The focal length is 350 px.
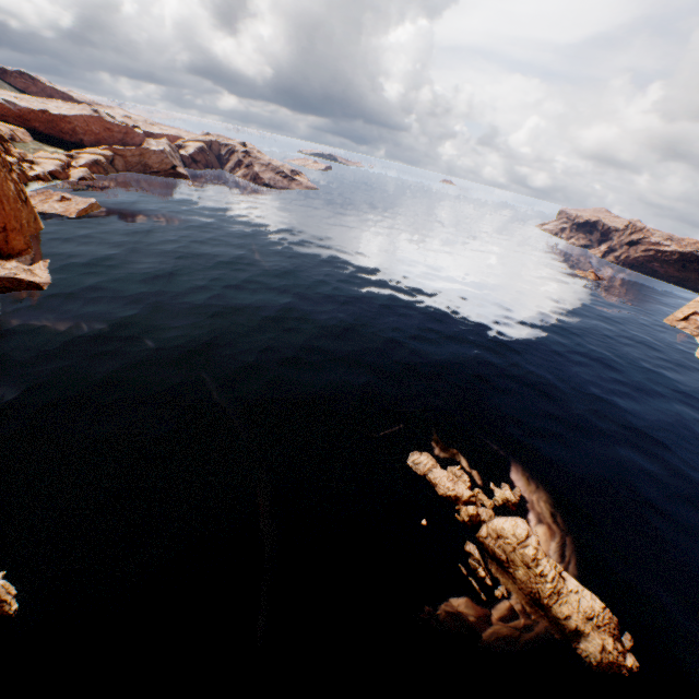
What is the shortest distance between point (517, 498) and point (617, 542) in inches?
323

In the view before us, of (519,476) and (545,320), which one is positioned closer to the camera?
(519,476)

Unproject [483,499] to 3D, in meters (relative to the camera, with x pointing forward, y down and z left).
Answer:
(28.48, 12.24, -10.90)

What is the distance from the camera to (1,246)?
147 ft

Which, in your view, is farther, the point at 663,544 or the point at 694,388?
the point at 694,388

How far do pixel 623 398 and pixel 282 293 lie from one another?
166 ft

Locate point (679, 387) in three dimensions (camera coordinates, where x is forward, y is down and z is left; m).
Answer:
(54.44, 5.87, -51.46)

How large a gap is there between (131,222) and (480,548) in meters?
76.8

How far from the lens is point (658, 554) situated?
90.7 feet

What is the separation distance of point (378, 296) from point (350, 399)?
95.3 ft

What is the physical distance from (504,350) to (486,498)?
29.9m

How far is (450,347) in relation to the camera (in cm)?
5009

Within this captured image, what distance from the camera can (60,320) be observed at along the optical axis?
122ft

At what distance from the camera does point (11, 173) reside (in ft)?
157

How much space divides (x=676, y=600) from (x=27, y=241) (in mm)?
78289

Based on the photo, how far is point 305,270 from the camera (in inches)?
2530

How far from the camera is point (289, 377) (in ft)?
121

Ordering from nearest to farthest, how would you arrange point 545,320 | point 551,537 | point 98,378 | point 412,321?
1. point 551,537
2. point 98,378
3. point 412,321
4. point 545,320

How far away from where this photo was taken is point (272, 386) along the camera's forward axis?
35219mm

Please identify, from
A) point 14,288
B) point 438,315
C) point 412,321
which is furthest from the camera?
point 438,315

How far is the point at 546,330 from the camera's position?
63.4 m

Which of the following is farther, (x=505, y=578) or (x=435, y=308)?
(x=435, y=308)

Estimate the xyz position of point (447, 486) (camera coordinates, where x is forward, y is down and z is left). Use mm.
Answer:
(28172, 11049, -7879)
